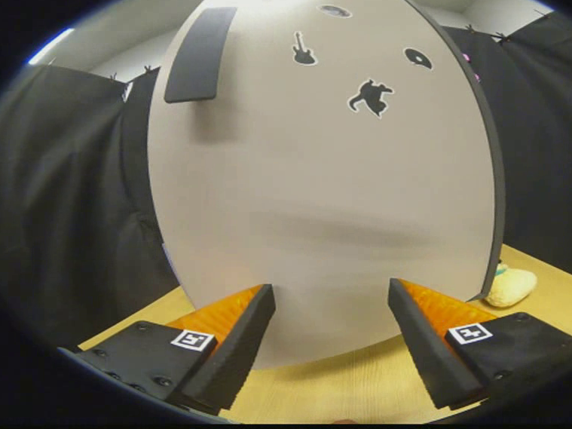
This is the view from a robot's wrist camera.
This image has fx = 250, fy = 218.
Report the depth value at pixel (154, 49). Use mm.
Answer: 1236mm
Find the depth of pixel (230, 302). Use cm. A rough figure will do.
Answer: 13cm
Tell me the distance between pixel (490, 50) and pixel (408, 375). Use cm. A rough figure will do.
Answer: 136cm
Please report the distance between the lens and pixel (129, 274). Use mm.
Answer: 1076mm
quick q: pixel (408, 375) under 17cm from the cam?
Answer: No
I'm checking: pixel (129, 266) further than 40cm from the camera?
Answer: Yes
